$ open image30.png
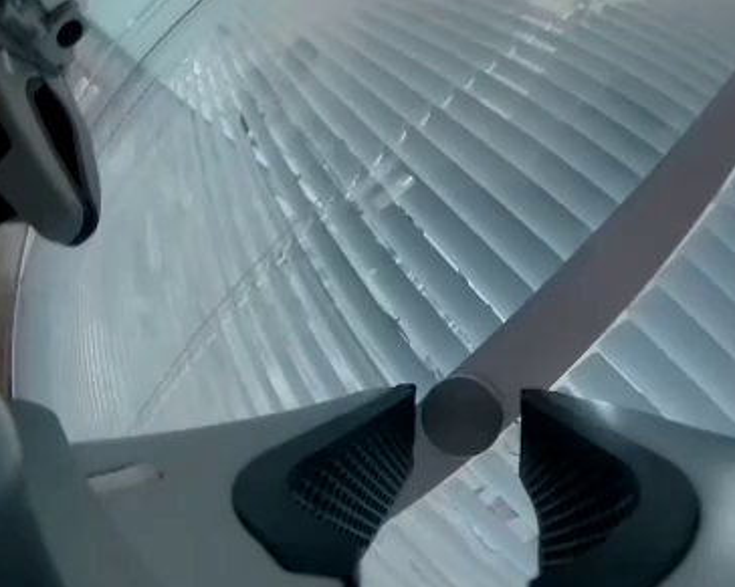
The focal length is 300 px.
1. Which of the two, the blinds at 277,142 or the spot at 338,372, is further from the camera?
blinds at 277,142
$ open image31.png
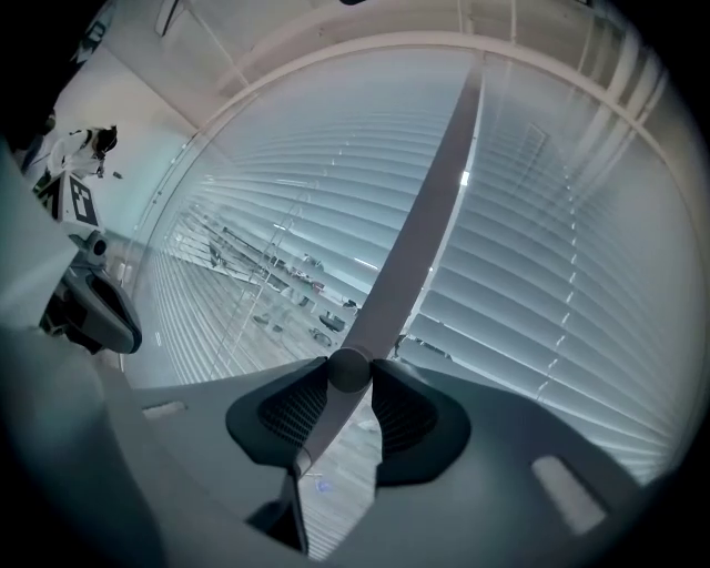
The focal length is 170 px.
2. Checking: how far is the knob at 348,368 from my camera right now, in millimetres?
101
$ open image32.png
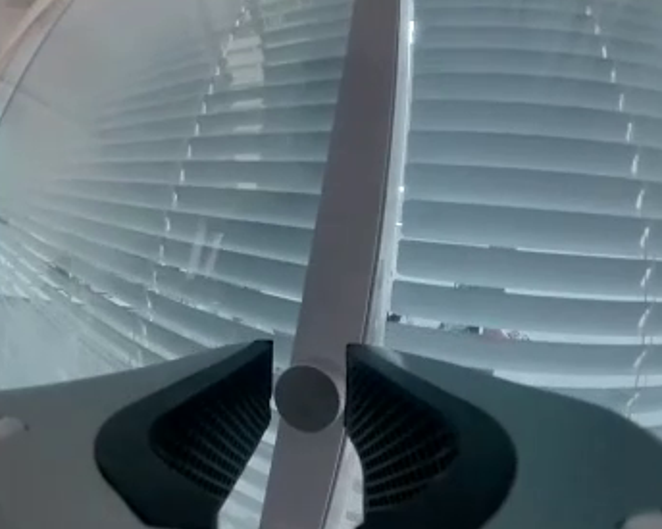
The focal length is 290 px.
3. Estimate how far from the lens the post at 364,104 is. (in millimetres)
151
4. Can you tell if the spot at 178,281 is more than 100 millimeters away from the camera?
yes
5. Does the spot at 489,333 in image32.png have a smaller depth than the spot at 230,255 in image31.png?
yes
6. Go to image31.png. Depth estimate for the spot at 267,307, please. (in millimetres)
194
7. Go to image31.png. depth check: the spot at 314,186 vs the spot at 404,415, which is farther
spot at 314,186
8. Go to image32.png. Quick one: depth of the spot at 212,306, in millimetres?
203
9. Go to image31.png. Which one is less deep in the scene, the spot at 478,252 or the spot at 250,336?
spot at 478,252
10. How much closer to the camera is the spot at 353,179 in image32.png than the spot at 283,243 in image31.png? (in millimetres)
66
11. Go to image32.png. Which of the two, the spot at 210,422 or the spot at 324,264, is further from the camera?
spot at 324,264
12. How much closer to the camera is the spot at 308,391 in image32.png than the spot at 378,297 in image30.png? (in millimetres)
74
